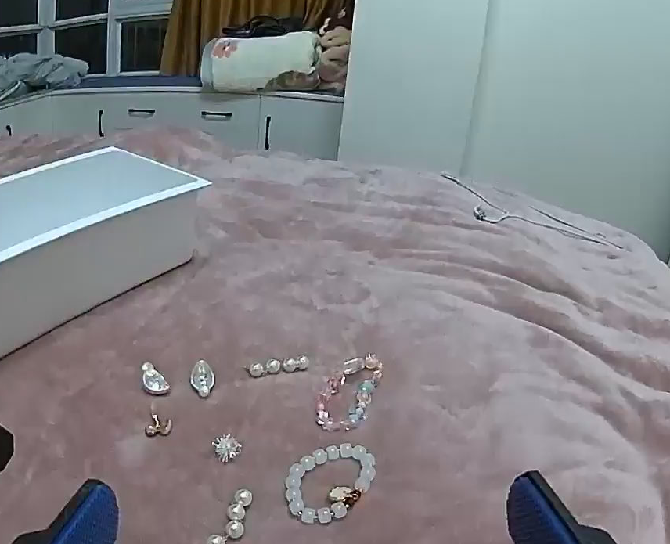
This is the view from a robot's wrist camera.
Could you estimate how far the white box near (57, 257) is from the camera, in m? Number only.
0.36
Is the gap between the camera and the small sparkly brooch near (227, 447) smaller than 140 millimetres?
no
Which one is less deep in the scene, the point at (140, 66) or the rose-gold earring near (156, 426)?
rose-gold earring near (156, 426)
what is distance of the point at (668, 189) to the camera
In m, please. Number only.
1.36
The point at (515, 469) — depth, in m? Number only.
0.31
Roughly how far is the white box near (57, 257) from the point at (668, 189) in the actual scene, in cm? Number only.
173
